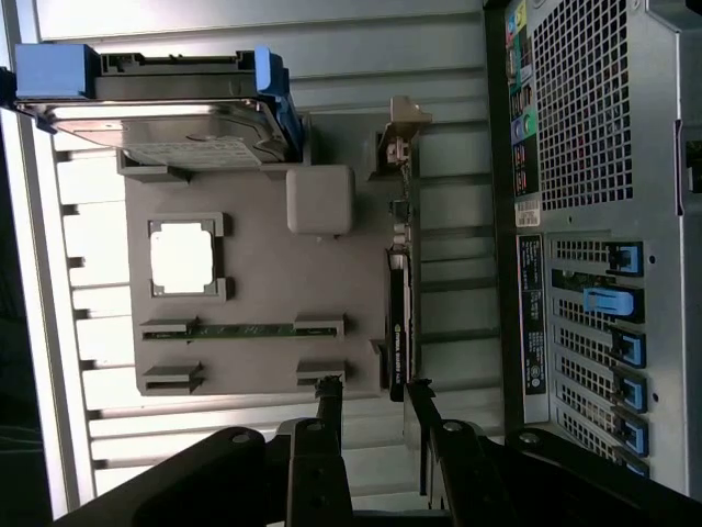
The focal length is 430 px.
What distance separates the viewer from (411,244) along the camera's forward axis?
253mm

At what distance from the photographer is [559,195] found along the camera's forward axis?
250mm

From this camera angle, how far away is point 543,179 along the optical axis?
26.8 cm

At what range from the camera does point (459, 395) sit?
339mm

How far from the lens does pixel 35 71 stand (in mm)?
163

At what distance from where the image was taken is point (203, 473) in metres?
0.09

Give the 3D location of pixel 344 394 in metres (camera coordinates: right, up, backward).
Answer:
(-0.004, -0.098, -0.337)

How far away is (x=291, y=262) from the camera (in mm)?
324

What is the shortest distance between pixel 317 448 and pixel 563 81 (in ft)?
0.78

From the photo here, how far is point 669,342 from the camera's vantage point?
17.3 centimetres

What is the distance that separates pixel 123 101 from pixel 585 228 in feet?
0.74

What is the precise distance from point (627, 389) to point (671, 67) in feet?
0.45

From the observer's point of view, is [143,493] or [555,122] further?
[555,122]

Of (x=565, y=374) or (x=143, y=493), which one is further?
(x=565, y=374)

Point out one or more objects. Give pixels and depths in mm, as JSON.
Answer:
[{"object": "gpu", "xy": [397, 313], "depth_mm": 254}, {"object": "blue caddy", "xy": [61, 71], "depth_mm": 164}, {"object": "memory stick", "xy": [242, 331], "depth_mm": 312}, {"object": "square CPU chip", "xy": [181, 258], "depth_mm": 306}, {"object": "grey block", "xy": [319, 198], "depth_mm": 183}]

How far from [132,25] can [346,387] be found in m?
0.31

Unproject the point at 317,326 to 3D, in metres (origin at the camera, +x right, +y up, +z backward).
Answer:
(-0.023, -0.040, -0.302)
